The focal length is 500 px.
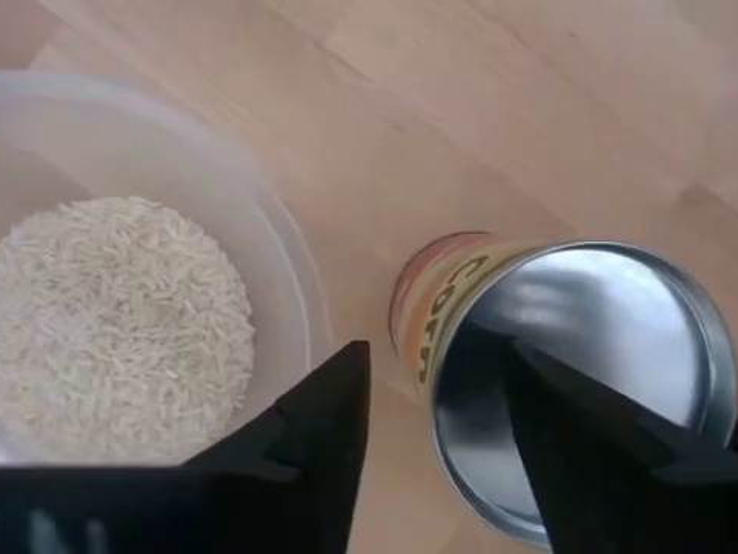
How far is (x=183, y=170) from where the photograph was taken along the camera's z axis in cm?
18.8

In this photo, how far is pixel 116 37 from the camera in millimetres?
181

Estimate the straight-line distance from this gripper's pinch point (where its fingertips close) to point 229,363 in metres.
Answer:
0.094

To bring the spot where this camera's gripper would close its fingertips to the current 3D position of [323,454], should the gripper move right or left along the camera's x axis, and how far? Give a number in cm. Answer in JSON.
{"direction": "left", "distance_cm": 2.3}

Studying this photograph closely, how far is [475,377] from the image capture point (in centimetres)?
10.3

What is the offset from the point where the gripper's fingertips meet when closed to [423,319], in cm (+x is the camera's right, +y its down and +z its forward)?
(-0.4, -0.8, 0.9)

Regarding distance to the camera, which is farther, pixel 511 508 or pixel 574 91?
pixel 574 91

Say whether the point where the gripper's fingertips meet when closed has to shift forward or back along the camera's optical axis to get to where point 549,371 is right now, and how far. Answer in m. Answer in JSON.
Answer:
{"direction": "back", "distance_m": 0.025}

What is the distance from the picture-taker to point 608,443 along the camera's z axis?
0.206 feet

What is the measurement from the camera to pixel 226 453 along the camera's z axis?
59 mm

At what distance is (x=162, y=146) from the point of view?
18.7 cm

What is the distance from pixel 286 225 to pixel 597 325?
120mm

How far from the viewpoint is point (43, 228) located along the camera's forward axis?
0.181 m

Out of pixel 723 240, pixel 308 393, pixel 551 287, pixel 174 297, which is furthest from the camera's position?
pixel 723 240

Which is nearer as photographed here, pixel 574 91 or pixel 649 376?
pixel 649 376

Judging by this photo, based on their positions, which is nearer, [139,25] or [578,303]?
[578,303]

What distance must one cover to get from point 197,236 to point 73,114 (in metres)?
0.064

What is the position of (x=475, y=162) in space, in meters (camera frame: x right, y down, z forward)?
(0.042, -0.045, 0.193)

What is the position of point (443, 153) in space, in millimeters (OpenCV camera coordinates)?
(29, -48, 192)

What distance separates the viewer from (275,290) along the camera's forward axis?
0.182 meters

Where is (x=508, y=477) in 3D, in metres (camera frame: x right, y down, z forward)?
(0.030, 0.043, 0.104)

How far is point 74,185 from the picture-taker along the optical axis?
0.186 m

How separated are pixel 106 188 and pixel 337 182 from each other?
3.29 inches

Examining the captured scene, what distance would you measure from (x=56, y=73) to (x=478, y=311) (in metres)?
0.174

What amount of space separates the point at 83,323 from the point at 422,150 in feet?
0.447

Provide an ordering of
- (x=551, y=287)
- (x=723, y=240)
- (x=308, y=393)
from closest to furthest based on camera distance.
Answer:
(x=308, y=393)
(x=551, y=287)
(x=723, y=240)

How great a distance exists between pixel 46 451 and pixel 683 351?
20.1cm
